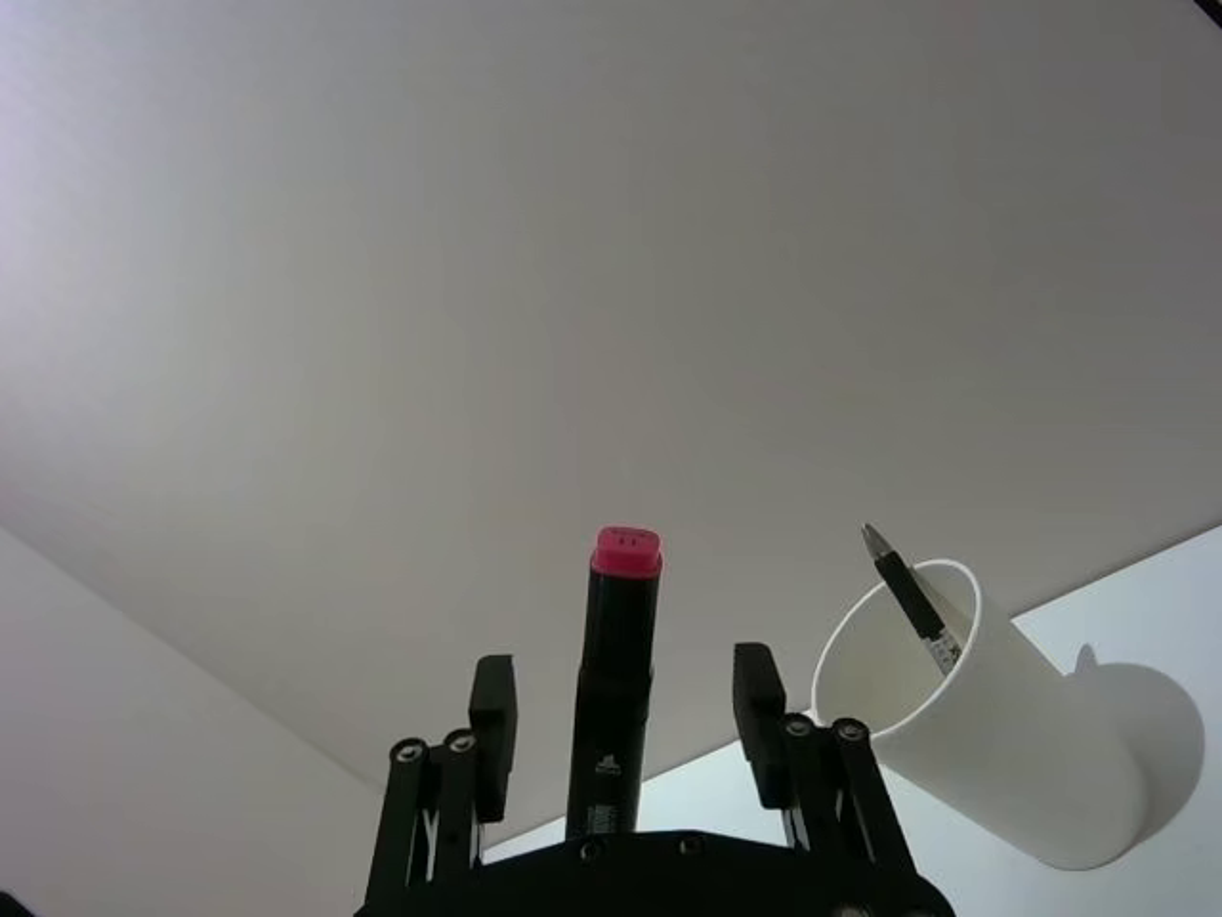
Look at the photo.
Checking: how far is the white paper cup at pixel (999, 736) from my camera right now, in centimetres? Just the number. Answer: 27.1
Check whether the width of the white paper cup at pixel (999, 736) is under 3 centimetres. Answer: no
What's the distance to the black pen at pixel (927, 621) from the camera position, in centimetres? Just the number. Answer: 32.3
